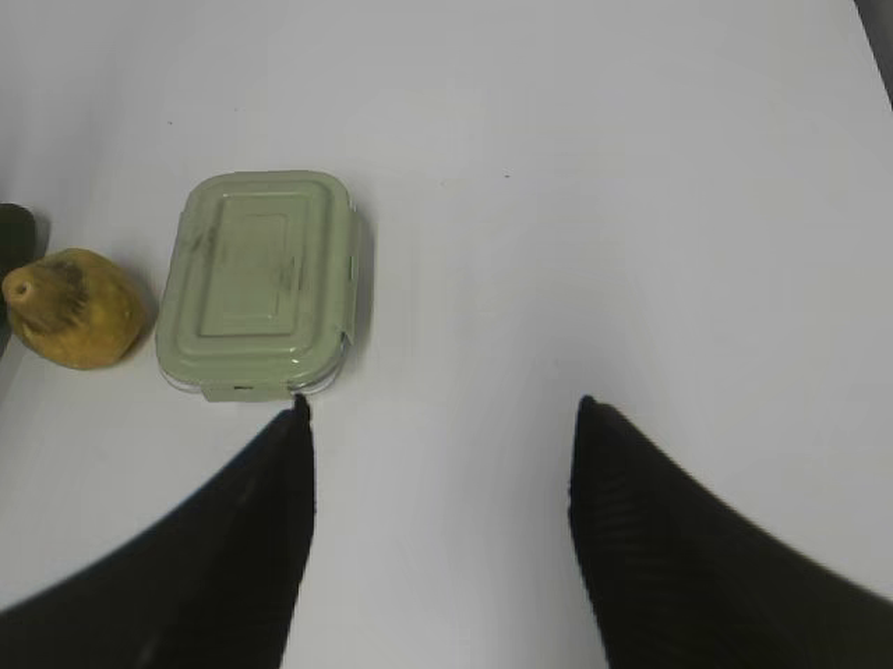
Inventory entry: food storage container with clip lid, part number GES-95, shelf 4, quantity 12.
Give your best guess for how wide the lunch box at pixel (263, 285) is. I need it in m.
0.107 m.

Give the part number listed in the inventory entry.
GES-95

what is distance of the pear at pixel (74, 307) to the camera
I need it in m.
0.378 m.

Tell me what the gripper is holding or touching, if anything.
The gripper isn't holding or touching anything.

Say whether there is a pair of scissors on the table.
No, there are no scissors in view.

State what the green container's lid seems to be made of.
Plastic

